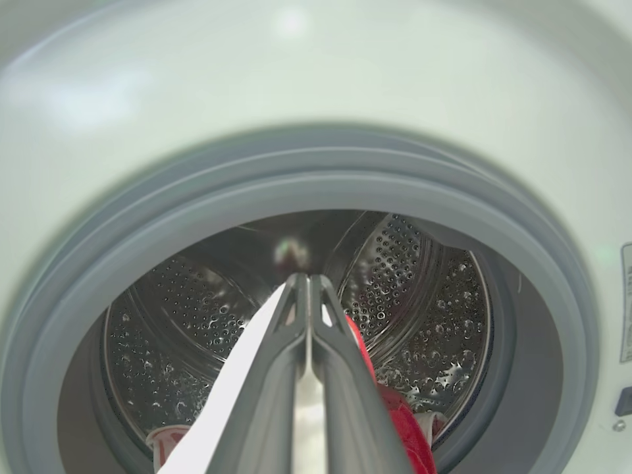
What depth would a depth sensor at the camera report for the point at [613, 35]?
about 11 cm

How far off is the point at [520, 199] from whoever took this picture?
about 14 cm

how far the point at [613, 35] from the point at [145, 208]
about 17 cm

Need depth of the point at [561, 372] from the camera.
about 16 cm

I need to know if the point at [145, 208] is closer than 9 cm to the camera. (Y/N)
N

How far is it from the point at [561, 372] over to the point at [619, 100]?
about 13 cm

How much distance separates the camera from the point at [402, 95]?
about 12 cm

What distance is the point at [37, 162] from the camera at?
about 12 cm

